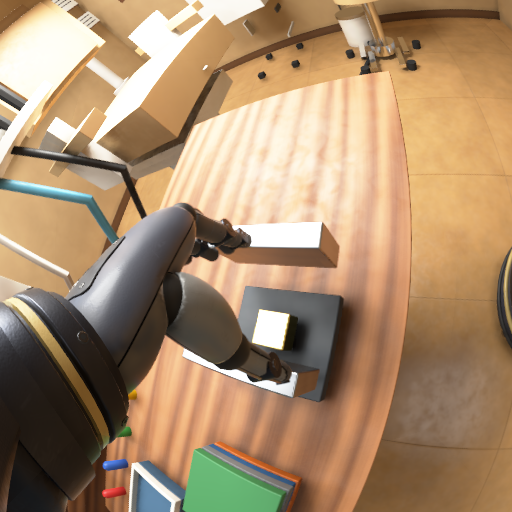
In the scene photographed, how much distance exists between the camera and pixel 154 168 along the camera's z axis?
1.065 m

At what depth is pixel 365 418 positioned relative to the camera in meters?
0.219

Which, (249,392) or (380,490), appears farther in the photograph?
(380,490)

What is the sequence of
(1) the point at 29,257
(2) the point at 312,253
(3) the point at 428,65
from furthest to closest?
(3) the point at 428,65
(1) the point at 29,257
(2) the point at 312,253

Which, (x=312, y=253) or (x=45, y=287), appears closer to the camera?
(x=312, y=253)

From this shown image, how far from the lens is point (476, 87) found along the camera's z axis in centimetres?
91.6

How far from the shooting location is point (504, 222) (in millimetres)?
731

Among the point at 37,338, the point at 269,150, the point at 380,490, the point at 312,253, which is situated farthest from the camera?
the point at 380,490

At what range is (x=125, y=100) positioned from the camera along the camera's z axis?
769 mm

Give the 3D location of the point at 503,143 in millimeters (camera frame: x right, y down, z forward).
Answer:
(1280, -582, 782)

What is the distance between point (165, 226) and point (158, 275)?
0.094 ft

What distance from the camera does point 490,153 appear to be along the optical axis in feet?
2.700

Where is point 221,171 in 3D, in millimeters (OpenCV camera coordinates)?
(-69, -169, 489)

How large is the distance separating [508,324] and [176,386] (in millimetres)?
1011

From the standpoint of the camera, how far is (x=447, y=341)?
757mm

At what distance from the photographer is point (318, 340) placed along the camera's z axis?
26.1cm

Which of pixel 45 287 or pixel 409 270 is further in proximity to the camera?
pixel 45 287

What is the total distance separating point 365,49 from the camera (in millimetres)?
1509

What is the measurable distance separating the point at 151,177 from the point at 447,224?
103.10 inches

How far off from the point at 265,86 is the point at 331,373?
2.416m

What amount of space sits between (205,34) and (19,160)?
2.160 metres

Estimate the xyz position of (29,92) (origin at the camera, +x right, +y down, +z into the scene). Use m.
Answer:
(-0.938, -0.677, 0.600)

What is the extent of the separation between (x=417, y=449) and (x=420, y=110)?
1.702 meters
